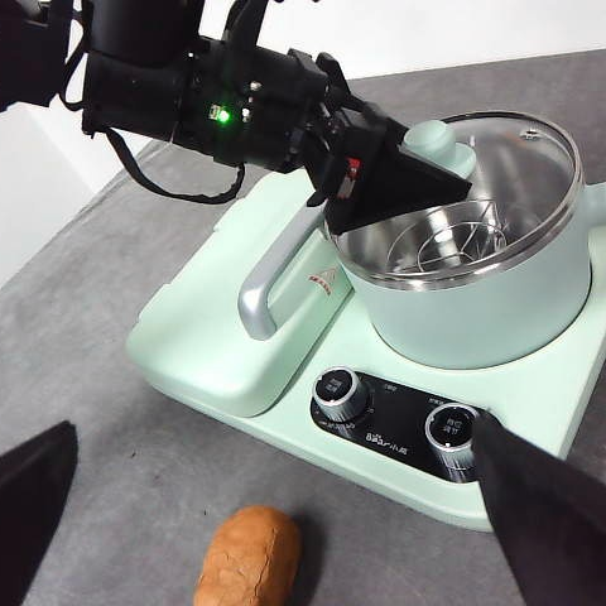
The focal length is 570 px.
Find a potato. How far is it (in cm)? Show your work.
Pixel: (248, 557)
Endpoints: (205, 555), (299, 555)
Size in pixels = 299 − 205 = 94 px
Actual size ≈ 6.4 cm
Depth = focal length × actual size ÷ size in pixels = 570 × 6.4 ÷ 94 = 38.8 cm
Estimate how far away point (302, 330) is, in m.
0.43
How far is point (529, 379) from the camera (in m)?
0.35
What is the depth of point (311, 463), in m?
0.44
